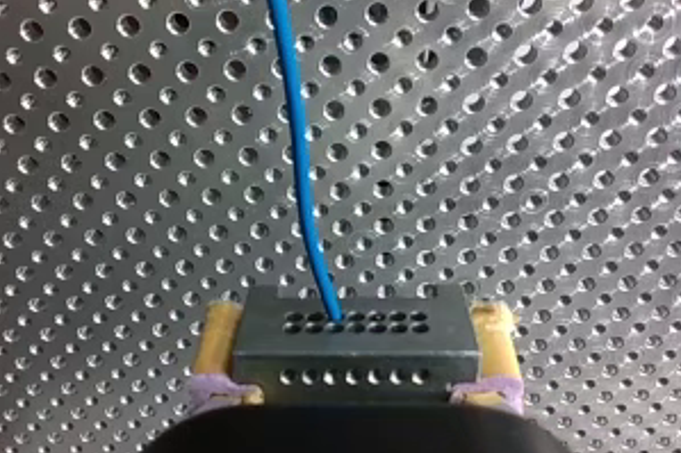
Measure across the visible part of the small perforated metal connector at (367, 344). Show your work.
Actual size: about 4.1 cm
Edges: (233, 343), (477, 346)
Apparent size = sqrt((477 - 233)^2 + (346 - 343)^2) = 244 px
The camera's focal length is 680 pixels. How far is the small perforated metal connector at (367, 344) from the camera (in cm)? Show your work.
Distance from the camera = focal length * actual size / apparent size = 680 * 4.1 / 244 = 11.4 cm
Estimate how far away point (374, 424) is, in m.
0.081
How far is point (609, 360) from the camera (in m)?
0.370
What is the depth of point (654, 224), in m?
0.323
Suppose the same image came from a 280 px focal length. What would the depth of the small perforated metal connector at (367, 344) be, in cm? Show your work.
Distance from the camera = focal length * actual size / apparent size = 280 * 4.1 / 244 = 4.7 cm
